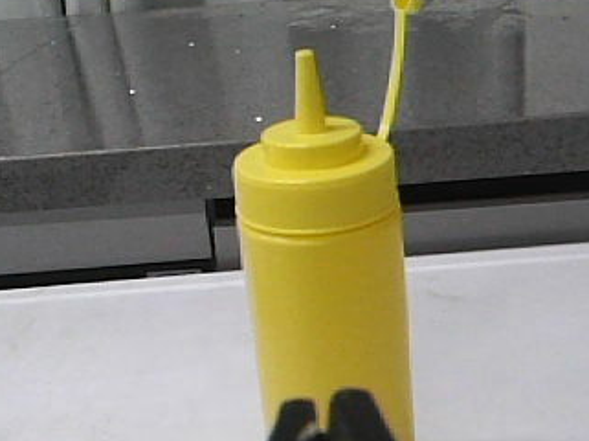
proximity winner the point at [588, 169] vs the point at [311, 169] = point at [311, 169]
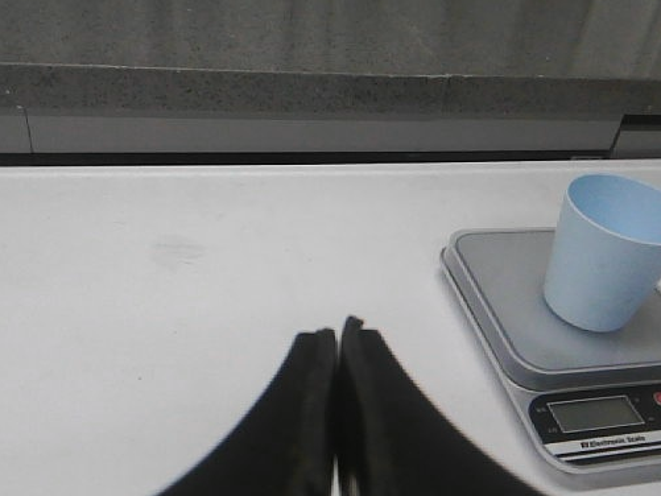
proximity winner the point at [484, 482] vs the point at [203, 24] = point at [484, 482]
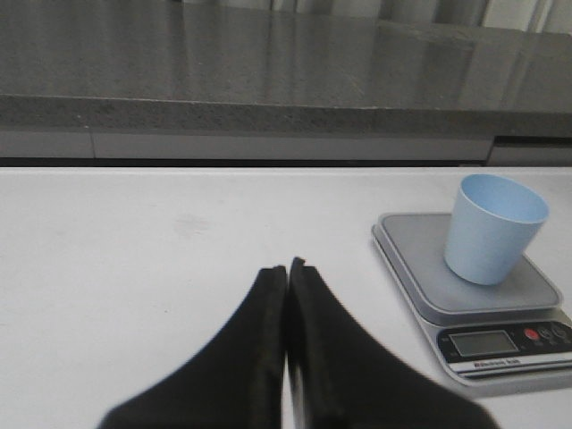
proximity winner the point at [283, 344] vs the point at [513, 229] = point at [283, 344]
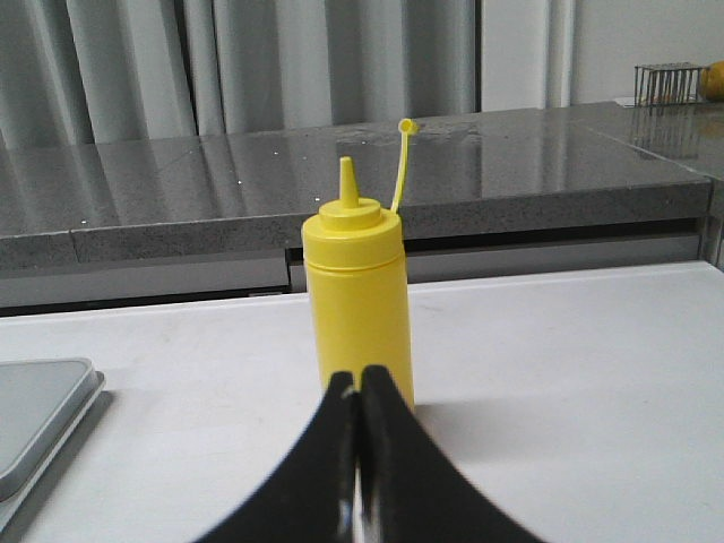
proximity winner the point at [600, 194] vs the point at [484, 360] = point at [484, 360]
